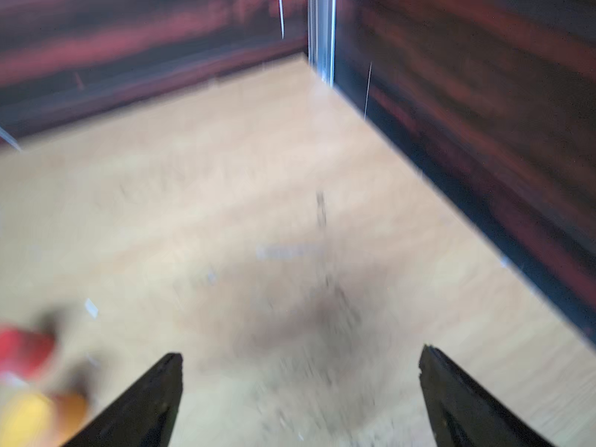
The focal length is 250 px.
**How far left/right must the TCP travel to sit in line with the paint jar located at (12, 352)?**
205 millimetres to the left

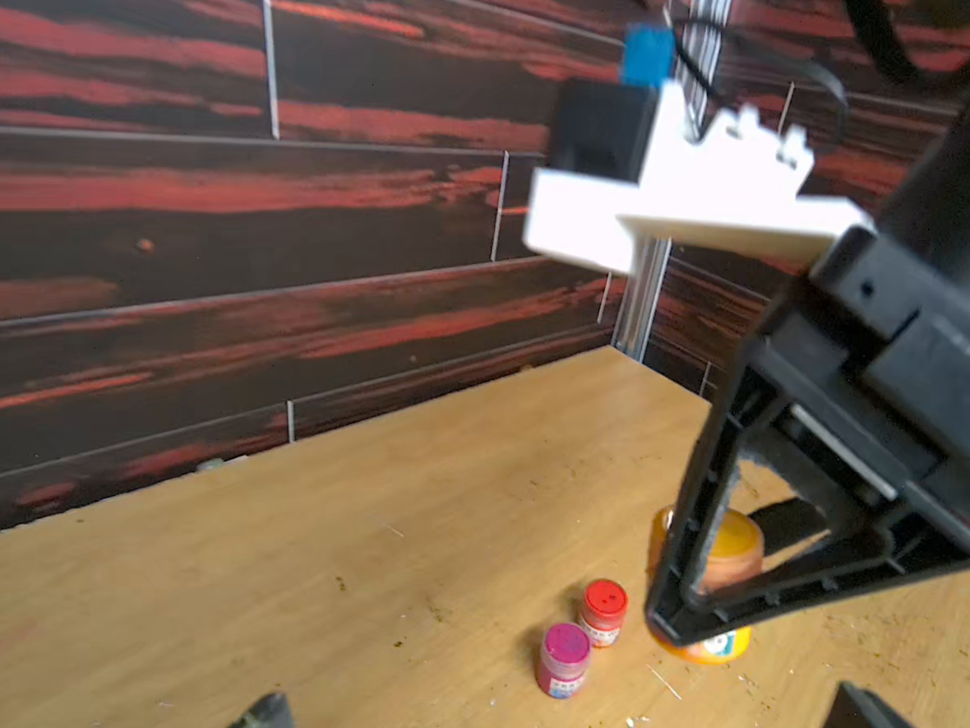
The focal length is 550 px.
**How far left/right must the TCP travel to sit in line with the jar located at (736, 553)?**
52 millimetres to the right

